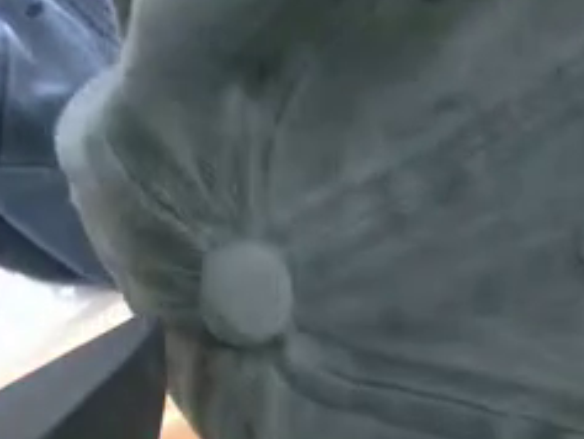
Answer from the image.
- When you look at this photo, can you tell me which of the two, pixel x=324, y=20 or pixel x=104, y=16, is positioned farther away from the camera that took it?
- Pixel x=104, y=16 is further.
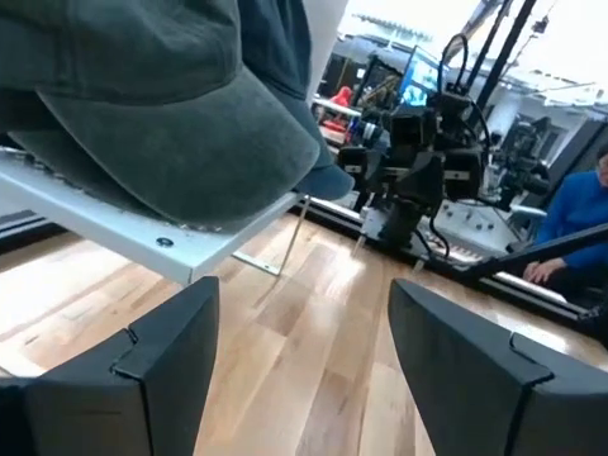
- When you look at this photo, can you tell me which of the two, pixel x=8, y=357 or pixel x=260, y=385, is positioned farther away from the camera that took it?
- Pixel x=260, y=385 is further.
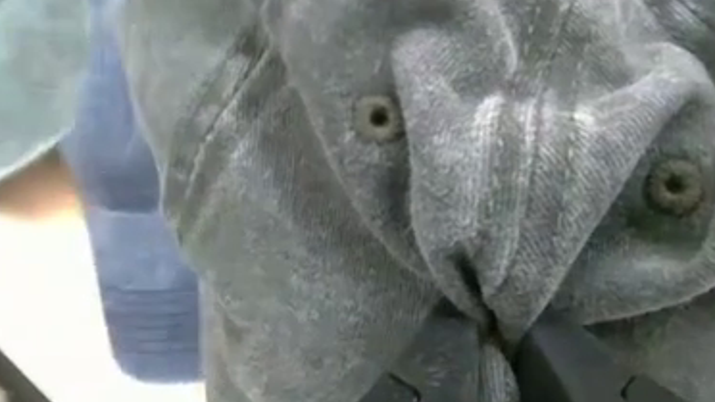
- When you look at this photo, can you tell me which of the two, pixel x=202, y=237 or pixel x=173, y=329, is positioned farther away from the camera that took it?
- Pixel x=173, y=329 is further.
